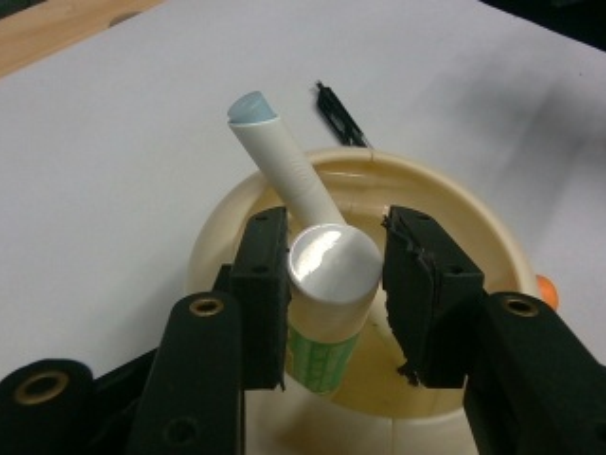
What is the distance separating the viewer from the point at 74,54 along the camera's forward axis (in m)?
0.298

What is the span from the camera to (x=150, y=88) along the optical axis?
28.6 cm

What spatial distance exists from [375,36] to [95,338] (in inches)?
12.66

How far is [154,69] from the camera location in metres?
0.299

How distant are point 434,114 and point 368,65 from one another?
71mm

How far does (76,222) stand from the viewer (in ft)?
0.715

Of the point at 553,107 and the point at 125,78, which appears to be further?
the point at 553,107

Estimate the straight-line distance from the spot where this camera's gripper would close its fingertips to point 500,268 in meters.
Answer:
0.051

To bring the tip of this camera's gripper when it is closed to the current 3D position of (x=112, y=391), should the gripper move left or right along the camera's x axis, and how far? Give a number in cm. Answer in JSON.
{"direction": "left", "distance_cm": 3.9}

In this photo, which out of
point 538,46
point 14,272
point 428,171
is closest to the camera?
point 428,171

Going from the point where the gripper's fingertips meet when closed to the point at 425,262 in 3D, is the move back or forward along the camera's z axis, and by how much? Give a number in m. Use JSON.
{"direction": "back", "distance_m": 0.035}

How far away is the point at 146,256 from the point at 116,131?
0.317 ft

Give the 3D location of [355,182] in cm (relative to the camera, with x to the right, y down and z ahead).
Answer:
(1.8, -1.5, 14.3)

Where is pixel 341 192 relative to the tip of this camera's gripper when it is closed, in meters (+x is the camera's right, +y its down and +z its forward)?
(0.005, -0.020, 0.034)

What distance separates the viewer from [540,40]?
0.396 metres

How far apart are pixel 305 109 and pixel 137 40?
5.71 inches

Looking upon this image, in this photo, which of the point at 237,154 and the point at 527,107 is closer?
the point at 237,154

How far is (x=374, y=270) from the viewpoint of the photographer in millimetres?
93

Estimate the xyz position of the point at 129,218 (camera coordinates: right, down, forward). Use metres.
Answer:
(-0.095, -0.005, 0.224)

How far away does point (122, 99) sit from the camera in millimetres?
276

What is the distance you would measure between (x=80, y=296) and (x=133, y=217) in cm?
5.0

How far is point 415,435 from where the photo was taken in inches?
3.51

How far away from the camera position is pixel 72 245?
0.210 metres

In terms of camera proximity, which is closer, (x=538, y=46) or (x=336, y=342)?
(x=336, y=342)

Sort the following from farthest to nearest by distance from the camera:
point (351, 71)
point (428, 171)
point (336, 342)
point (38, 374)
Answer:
point (351, 71), point (428, 171), point (336, 342), point (38, 374)

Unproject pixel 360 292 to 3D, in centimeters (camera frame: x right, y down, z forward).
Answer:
(1.3, 1.4, 9.0)

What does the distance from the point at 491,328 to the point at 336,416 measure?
0.041m
